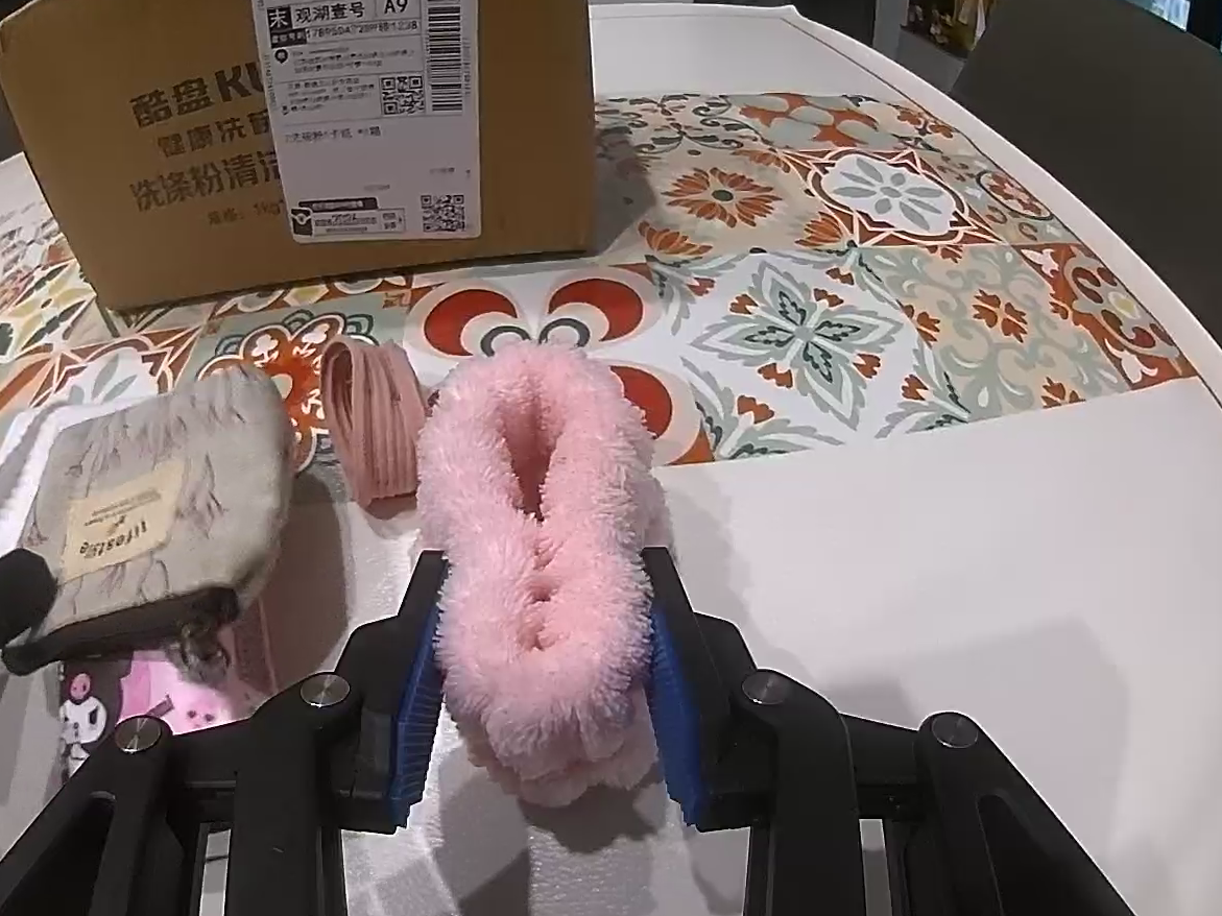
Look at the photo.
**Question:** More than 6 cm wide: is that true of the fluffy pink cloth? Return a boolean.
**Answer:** False

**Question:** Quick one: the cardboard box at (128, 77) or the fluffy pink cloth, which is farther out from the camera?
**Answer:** cardboard box

